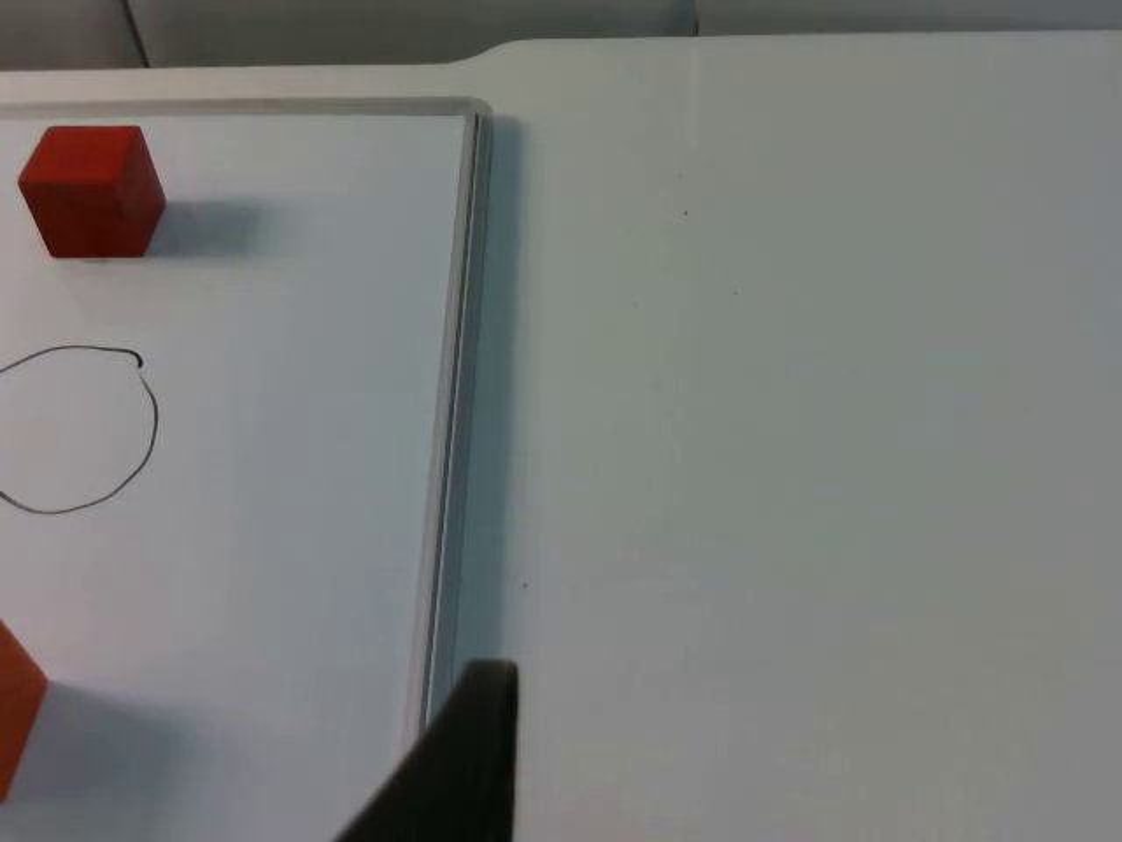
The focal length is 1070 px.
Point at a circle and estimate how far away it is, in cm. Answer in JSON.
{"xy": [71, 430], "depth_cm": 49.8}
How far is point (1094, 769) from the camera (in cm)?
38.9
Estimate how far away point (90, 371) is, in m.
0.523
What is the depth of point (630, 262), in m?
0.579
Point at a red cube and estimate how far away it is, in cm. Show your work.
Position in the image: (93, 192)
Endpoints: (90, 128), (93, 257)
Size in the image = √((93 − 90)² + (257 − 128)²) = 129 px
Actual size ≈ 6.7 cm
Distance = focal length × actual size ÷ size in the image = 1070 × 6.7 ÷ 129 = 55.6 cm
